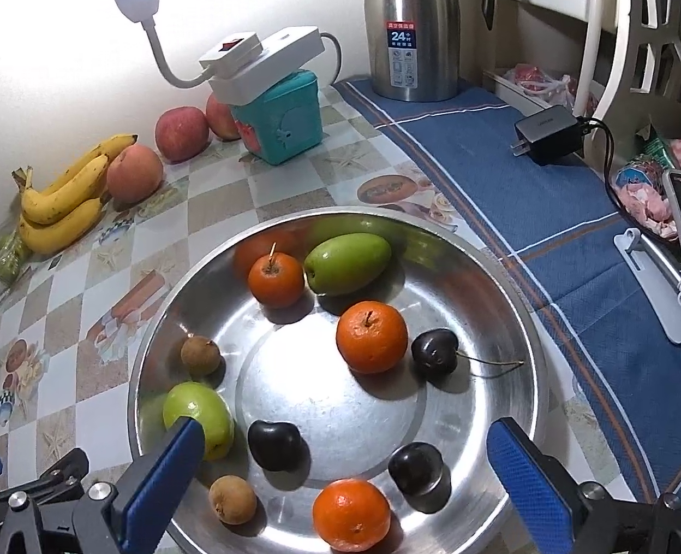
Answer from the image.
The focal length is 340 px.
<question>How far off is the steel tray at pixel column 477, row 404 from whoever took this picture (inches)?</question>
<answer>6.5 inches</answer>
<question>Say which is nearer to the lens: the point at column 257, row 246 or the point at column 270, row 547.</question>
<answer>The point at column 270, row 547</answer>
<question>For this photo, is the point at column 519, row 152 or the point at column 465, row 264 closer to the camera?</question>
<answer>The point at column 465, row 264</answer>
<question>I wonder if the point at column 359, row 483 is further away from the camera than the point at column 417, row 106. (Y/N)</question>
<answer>N</answer>
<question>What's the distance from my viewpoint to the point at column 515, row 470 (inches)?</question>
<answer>3.0 inches</answer>
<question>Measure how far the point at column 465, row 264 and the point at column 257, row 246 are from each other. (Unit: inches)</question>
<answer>5.4 inches</answer>
